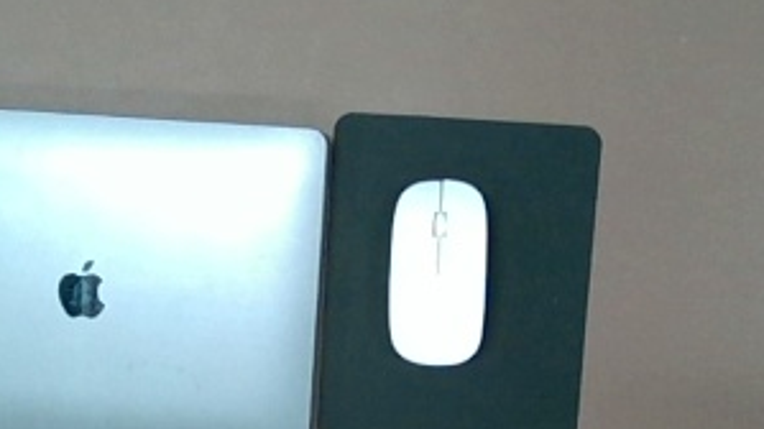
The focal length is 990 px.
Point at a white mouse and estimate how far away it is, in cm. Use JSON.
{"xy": [438, 238], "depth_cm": 60.6}
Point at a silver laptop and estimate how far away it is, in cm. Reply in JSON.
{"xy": [75, 279], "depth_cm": 62.3}
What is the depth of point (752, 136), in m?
0.598
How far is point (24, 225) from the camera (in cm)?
62.1
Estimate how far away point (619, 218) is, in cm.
60.8
